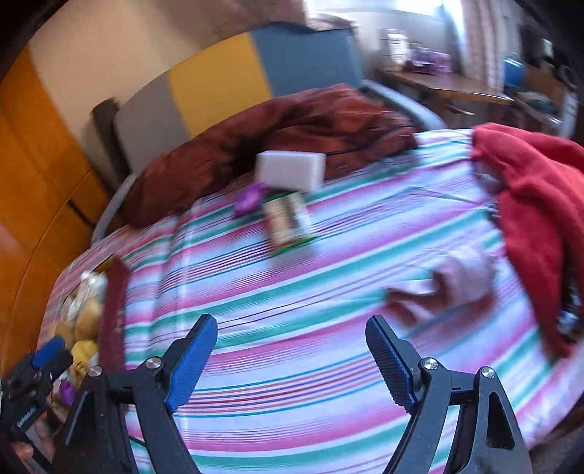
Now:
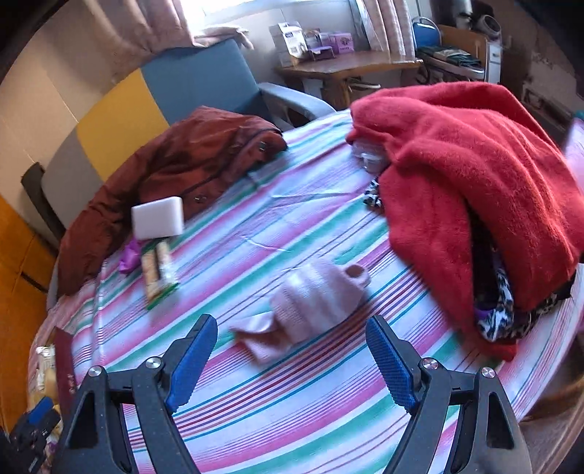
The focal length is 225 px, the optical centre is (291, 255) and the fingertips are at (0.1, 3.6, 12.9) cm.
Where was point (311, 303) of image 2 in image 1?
[471, 276]
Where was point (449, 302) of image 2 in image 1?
[540, 301]
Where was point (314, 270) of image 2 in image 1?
[474, 251]
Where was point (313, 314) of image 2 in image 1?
[469, 286]
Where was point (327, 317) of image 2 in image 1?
[477, 290]
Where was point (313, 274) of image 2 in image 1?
[474, 253]
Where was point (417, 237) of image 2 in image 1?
[525, 248]
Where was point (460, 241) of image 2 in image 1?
[555, 257]
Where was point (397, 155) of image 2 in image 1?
[515, 184]
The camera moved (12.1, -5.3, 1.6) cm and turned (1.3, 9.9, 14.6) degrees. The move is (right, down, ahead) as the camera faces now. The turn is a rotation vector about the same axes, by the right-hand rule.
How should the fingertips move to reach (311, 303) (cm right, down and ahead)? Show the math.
Match in image 1: (471, 276)
Lens distortion: too large to triangulate
Depth ≈ 16.8 cm
Right of the camera = (x − centre x) × depth / focal length = (311 − 291) × 16.8 / 225 = 1.5 cm
Down from the camera = (y − centre y) × depth / focal length = (303 − 255) × 16.8 / 225 = 3.6 cm
Offset = (right, down, depth) − fingertips = (1.5, 3.6, 16.8) − (0.1, 3.6, 12.9) = (1.4, 0.0, 3.9) cm
Is that point where the fingertips would close? no
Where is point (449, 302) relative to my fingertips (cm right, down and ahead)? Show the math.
Match in image 1: (540, 301)
Lens distortion: too large to triangulate
Depth ≈ 15.0 cm
Right of the camera ≈ 13.2 cm
Down from the camera ≈ 3.9 cm
Offset = (right, down, depth) − fingertips = (13.2, 3.9, 15.0) − (0.1, 3.6, 12.9) = (13.1, 0.3, 2.1) cm
Is that point where the fingertips would close? no
